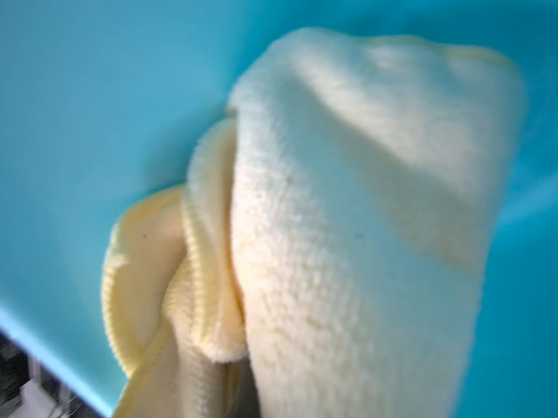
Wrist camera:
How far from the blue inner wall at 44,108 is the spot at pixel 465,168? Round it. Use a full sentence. In the real scene, the spot at pixel 465,168 and the blue inner wall at 44,108 are separated by 4in, point to point.
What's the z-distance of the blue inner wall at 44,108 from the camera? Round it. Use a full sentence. Seen from the camera, the blue inner wall at 44,108 lies at a depth of 2in.
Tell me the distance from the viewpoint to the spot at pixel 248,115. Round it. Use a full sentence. The spot at pixel 248,115 sits 3in from the camera.
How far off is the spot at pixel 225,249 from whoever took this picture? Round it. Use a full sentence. The camera sees the spot at pixel 225,249 at a depth of 3in.
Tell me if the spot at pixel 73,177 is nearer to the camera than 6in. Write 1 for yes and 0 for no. 1
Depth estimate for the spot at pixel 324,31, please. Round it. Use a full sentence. From the viewpoint of this photo, the spot at pixel 324,31 is 3in away.
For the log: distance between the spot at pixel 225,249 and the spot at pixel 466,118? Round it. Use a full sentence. The vector from the spot at pixel 225,249 to the spot at pixel 466,118 has a length of 3in.
